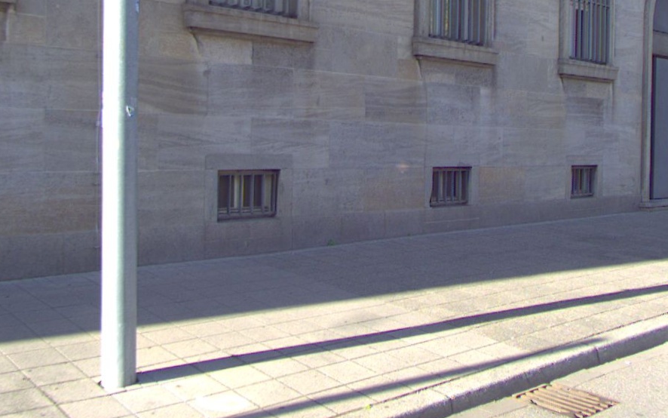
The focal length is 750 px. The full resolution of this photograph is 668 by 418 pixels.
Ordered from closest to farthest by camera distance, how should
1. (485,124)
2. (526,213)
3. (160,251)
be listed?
1. (160,251)
2. (485,124)
3. (526,213)

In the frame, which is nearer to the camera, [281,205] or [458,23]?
[281,205]

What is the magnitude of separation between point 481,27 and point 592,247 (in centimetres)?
335

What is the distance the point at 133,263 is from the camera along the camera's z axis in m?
7.31

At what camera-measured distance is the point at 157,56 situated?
7342mm

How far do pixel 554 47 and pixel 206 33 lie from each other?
6.30 metres

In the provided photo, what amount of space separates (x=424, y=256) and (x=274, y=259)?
166 centimetres

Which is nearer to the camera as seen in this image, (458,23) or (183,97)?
(183,97)

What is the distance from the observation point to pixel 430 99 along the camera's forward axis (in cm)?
993

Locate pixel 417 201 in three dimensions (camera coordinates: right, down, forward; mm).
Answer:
(1105, -105, 9902)

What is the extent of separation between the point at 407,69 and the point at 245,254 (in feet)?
10.8

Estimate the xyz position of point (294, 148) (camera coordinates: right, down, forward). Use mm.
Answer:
(-452, -671, 8540)

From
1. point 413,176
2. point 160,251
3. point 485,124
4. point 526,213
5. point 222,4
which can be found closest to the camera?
point 160,251

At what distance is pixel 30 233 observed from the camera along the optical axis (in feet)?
22.0

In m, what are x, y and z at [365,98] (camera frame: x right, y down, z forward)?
(0.39, -1.31, 9.17)

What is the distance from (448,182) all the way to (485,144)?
2.49 feet

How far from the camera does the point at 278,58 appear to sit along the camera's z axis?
8.31 metres

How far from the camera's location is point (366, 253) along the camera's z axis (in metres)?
8.42

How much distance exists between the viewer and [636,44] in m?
13.3

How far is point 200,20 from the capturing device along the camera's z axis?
750 centimetres

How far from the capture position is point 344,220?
9068mm

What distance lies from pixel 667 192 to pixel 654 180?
1.07m
